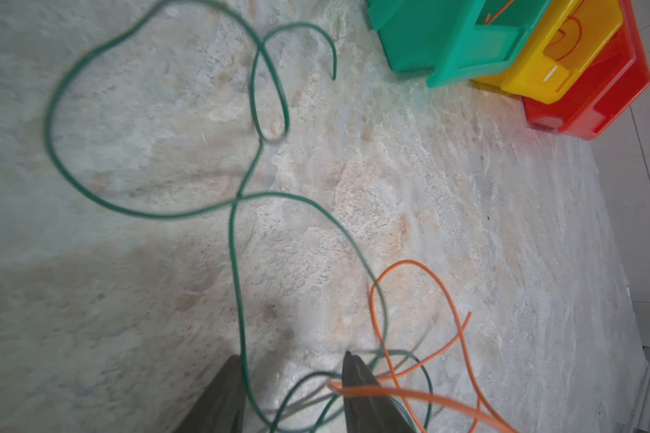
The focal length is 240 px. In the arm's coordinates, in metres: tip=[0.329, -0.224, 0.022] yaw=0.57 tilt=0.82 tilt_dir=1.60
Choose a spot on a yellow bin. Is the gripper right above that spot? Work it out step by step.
Yellow bin: at (580, 23)
Where the gripper would land: (282, 355)
Offset right in the image ~ 0.272 m
Offset up in the image ~ 0.250 m
Image right, in the arm's axes = (cos(yaw), sin(yaw)) = (cos(0.57), sin(0.57)) = (0.842, 0.540)
Image up, in the arm's axes = (-sin(yaw), cos(yaw)) = (-0.540, 0.842)
Move = offset right * image right + offset up * image up = 0.272 * (0.842, 0.540) + 0.250 * (-0.540, 0.842) = (0.094, 0.357) m
New position = tip + move = (0.329, -0.224) + (0.094, 0.357) = (0.423, 0.133) m
Distance to move = sqrt(0.094**2 + 0.357**2) = 0.369 m
Lined up (within 0.02 m)? 0.369 >= 0.02, so no
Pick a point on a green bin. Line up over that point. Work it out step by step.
Green bin: at (434, 32)
Where the gripper would land: (282, 355)
Offset right in the image ~ 0.075 m
Offset up in the image ~ 0.160 m
Image right, in the arm's axes = (cos(yaw), sin(yaw)) = (cos(0.57), sin(0.57)) = (0.842, 0.540)
Image up, in the arm's axes = (-sin(yaw), cos(yaw)) = (-0.540, 0.842)
Move = offset right * image right + offset up * image up = 0.075 * (0.842, 0.540) + 0.160 * (-0.540, 0.842) = (-0.023, 0.175) m
New position = tip + move = (0.329, -0.224) + (-0.023, 0.175) = (0.306, -0.049) m
Distance to move = sqrt((-0.023)**2 + 0.175**2) = 0.177 m
Lined up before moving (within 0.02 m)? 0.177 >= 0.02, so no
